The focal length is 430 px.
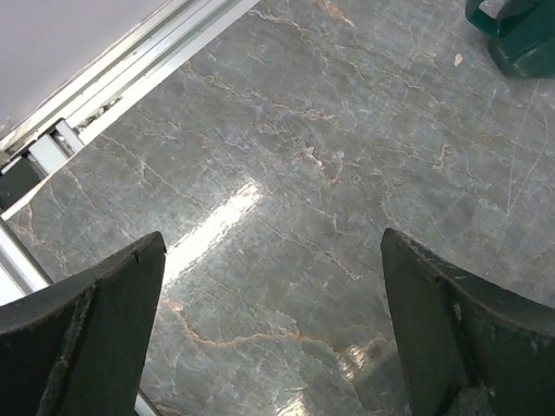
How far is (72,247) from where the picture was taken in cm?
34.5

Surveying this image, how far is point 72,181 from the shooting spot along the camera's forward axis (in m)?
0.35

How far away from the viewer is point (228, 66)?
0.35 m

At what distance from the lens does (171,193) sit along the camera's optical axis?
1.143 ft

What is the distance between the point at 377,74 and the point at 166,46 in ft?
0.60

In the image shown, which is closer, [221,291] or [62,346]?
[62,346]

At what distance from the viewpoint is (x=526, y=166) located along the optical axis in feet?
1.16

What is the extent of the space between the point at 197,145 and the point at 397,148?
16.5 cm

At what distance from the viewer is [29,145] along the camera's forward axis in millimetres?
369

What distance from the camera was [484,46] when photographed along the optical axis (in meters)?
0.36

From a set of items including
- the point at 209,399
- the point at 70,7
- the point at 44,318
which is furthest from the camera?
the point at 209,399

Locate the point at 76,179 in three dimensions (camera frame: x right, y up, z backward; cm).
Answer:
(-16.4, 2.4, -34.8)

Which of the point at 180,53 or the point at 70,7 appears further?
the point at 180,53

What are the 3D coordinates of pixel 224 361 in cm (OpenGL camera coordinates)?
(-4.2, -12.1, -34.3)

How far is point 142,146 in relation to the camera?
35.0 cm

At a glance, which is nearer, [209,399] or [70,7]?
[70,7]

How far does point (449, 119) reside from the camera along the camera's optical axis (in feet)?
1.16

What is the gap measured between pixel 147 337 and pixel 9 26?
26.7 centimetres

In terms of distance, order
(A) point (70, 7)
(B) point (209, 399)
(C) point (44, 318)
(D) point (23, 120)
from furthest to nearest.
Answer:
(D) point (23, 120), (B) point (209, 399), (A) point (70, 7), (C) point (44, 318)

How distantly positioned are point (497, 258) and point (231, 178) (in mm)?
228

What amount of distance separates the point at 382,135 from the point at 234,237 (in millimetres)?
148

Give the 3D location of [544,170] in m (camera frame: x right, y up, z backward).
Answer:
(0.223, 0.032, -0.353)

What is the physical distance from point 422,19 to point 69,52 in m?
0.30
